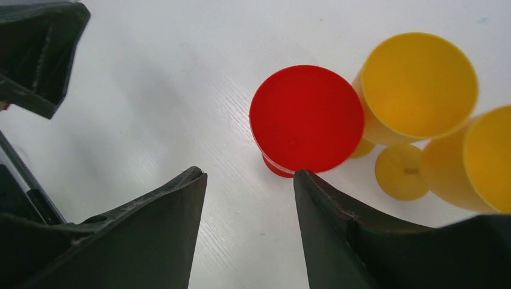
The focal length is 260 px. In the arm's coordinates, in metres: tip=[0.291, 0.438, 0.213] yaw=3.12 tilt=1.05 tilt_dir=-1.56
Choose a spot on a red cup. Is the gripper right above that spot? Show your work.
Red cup: pixel (305, 115)
Spot straight below the gripper: (261, 183)
Error right in the image ≈ 0.039 m
Error up in the image ≈ 0.046 m
Image right, in the arm's axes = (cos(yaw), sin(yaw)) = (cos(3.12), sin(3.12)) = (-1.000, 0.022)
Image up, in the arm's axes = (-sin(yaw), cos(yaw)) = (-0.022, -1.000)
Move = error right · image right + error up · image up = 0.039 · (-1.000, 0.022) + 0.046 · (-0.022, -1.000) = (-0.040, -0.045) m
Target = tip + move = (0.291, 0.438) + (-0.040, -0.045) = (0.251, 0.393) m
Distance to move = √((-0.040)² + (-0.045)²) = 0.060 m
Lined up (within 0.02 m)? 0.060 ≥ 0.02, so no
